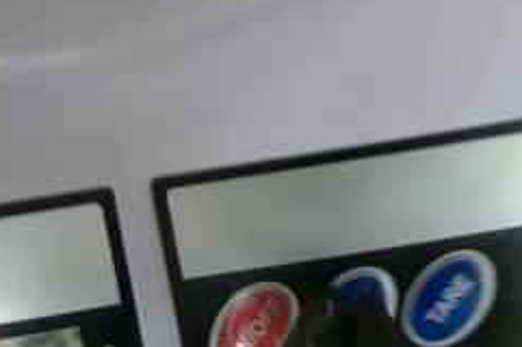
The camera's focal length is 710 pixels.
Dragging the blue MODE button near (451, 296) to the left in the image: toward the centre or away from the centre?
toward the centre
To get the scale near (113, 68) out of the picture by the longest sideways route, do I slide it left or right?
right
